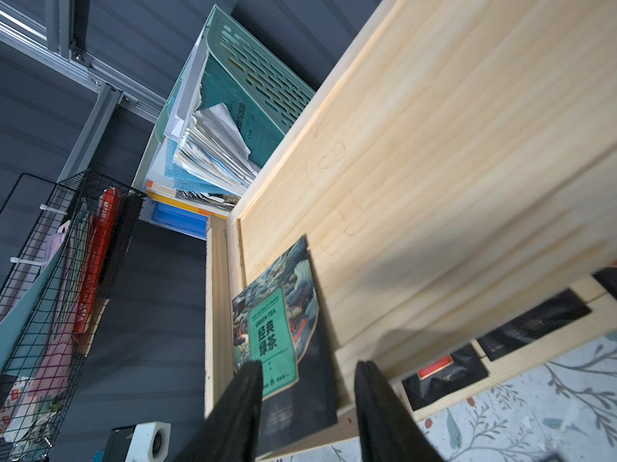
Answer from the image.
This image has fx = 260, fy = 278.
### need distance pixel (519, 102) to the green label seen at (275, 320)
(1) 14.3 centimetres
(2) 7.9 centimetres
(3) 25.6 centimetres
1

### From this vantage point, how far off is the green label seen at (275, 320)?
(1) 1.5 centimetres
(2) 14.9 centimetres
(3) 3.2 centimetres
(4) 6.9 centimetres
2

### Does pixel (134, 20) or pixel (449, 370) sit farther from the camera?
(1) pixel (134, 20)
(2) pixel (449, 370)
1

### Work out how far pixel (465, 104) is from the camera's viewpoint.
(1) 10.5 centimetres
(2) 17.5 centimetres
1

